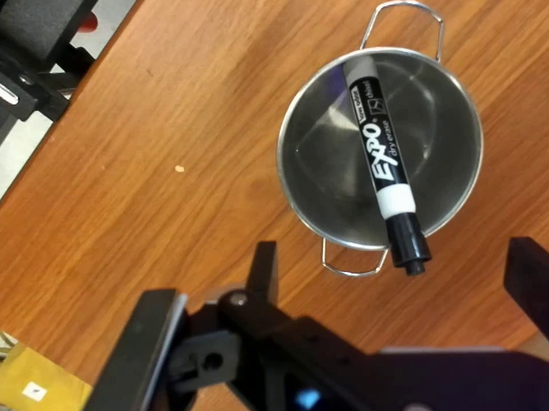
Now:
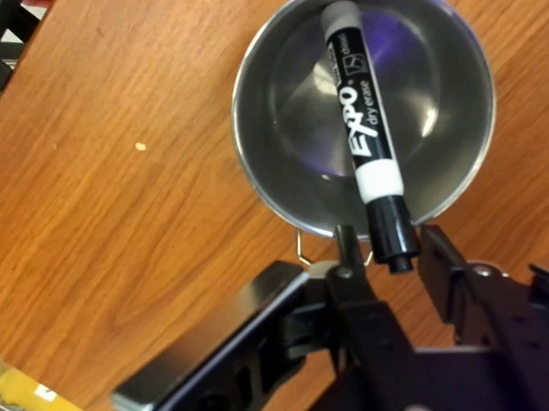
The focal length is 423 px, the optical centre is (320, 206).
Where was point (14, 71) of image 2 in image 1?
[71, 102]
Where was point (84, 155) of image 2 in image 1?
[129, 175]
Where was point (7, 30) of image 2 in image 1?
[55, 64]
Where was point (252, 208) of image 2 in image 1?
[273, 222]
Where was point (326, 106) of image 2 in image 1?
[340, 138]
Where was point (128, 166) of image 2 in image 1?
[167, 185]
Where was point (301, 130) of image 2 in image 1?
[319, 157]
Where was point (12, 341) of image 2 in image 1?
[52, 338]
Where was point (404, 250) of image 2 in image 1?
moved
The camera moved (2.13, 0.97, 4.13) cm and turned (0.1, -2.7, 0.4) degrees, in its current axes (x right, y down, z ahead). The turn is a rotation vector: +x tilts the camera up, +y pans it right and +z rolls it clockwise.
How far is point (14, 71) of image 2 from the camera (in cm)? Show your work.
Match in image 1: (71, 102)
Lens distortion: small
With the camera's turn undone = (71, 102) rotated by (-0.1, 2.7, -0.4) degrees = (97, 107)
Disparity in x = 97 - 14 = 83 px
Pixels from centre = 97 - 320 = -223 px
Depth = (focal length * move right - pixels from centre * move ahead) / disparity = (423 * 2.13 - (-223) * 4.13) / 83 = (900.99 - (-920.99)) / 83 = 1821.98 / 83 = 22.0 cm
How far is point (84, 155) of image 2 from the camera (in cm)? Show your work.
Match in image 1: (129, 175)
Lens distortion: small
With the camera's turn undone = (129, 175) rotated by (-0.1, 2.7, -0.4) degrees = (152, 178)
Disparity in x = 152 - 84 = 68 px
Pixels from centre = 152 - 320 = -168 px
Depth = (focal length * move right - pixels from centre * move ahead) / disparity = (423 * 2.13 - (-168) * 4.13) / 68 = (900.99 - (-693.84)) / 68 = 1594.83 / 68 = 23.5 cm
